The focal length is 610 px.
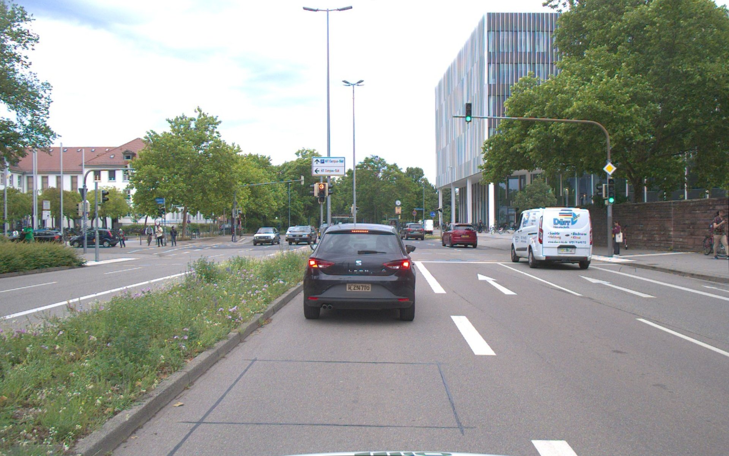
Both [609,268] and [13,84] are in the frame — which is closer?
[609,268]

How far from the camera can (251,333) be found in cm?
818

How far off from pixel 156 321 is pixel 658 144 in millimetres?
36518

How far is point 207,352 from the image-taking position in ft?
21.6

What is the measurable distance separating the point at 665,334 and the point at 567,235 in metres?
11.3

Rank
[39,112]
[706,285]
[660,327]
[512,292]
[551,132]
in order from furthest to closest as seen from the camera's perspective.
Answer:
1. [39,112]
2. [551,132]
3. [706,285]
4. [512,292]
5. [660,327]

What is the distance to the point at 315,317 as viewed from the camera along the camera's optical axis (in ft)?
29.6

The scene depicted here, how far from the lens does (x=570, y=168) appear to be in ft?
106

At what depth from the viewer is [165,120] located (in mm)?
59857

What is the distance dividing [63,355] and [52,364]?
88cm

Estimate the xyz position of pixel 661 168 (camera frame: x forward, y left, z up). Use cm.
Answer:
(3266, -1551, 284)

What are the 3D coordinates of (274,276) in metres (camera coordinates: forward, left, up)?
(12.88, 2.02, -1.04)

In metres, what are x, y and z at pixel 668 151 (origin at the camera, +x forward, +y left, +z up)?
(37.22, -18.08, 4.25)

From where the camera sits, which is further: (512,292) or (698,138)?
(698,138)

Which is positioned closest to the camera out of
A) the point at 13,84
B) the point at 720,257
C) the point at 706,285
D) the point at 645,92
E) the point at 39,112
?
the point at 706,285

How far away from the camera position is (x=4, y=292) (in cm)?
1506

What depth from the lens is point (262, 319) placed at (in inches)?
345

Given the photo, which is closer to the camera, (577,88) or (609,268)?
(609,268)

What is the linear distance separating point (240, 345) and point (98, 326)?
183 centimetres

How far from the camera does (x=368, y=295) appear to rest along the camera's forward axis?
857cm

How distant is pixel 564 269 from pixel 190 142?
4785 cm

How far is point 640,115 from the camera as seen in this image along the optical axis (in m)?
30.1

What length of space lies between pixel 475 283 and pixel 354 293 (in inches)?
289
